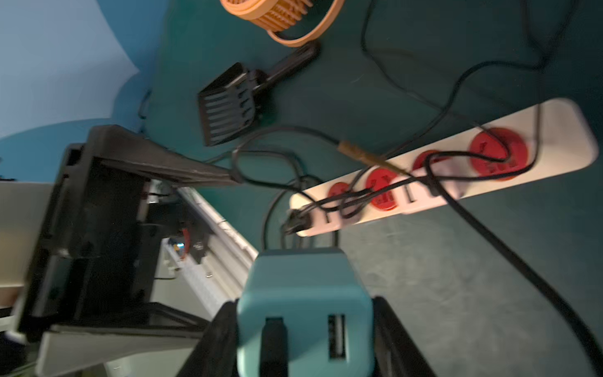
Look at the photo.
**Checking: how far is the black slotted scoop seen at (232,104) from my camera right now in centimeters? Roughly is fine. Digits only.**
42

**Checking: how far is the power strip seen at (560,130) from my camera right now in centimeters? Roughly is fine. Digits only.**
19

**Checking: how far is the surface at (232,22) from my camera right now in centimeters? Roughly is fine. Digits only.**
46

**Checking: how far is the surface at (240,254) from my camera right now in centimeters? Roughly is fine. Digits only.**
44

**Checking: how far is the surface at (95,328) from my camera right now in centimeters? Roughly is fine. Digits only.**
14

**Checking: how far is the surface at (201,59) from my camera right now in centimeters? Roughly is fine. Digits only.**
52

**What depth would a depth sensor at the camera report for the surface at (356,348) in centimeters? Roughly is fine. Digits only.**
8

